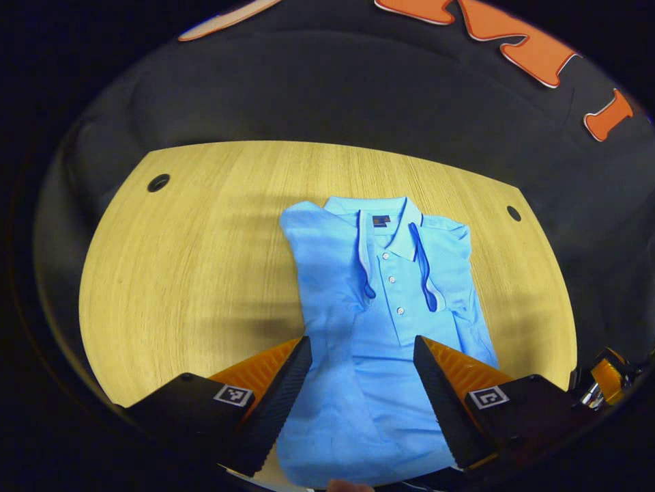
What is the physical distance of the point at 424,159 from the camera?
17.88 inches

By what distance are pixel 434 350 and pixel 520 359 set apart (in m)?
0.338

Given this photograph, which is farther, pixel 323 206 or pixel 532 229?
pixel 532 229

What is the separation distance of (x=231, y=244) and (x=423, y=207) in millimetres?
340

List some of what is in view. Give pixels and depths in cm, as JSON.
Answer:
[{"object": "wooden table", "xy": [199, 260], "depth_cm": 28.0}, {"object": "light blue polo shirt", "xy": [378, 301], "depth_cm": 27.4}]

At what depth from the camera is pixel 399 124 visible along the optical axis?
1.135ft

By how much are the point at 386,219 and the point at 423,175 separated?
0.644 ft

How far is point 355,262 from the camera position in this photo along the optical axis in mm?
285

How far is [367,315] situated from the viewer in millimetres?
262

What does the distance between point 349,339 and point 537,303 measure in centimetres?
42.4

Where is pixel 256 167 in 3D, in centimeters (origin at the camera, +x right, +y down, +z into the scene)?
(-14.0, -16.8, 38.1)

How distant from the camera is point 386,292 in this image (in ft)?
0.920

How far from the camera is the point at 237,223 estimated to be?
0.316m

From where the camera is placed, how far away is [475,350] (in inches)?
9.09

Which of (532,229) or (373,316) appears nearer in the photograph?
(373,316)

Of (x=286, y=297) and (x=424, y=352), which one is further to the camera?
(x=286, y=297)

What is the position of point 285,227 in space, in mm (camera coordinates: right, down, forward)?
(-57, -29, 289)

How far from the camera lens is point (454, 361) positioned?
0.093 metres
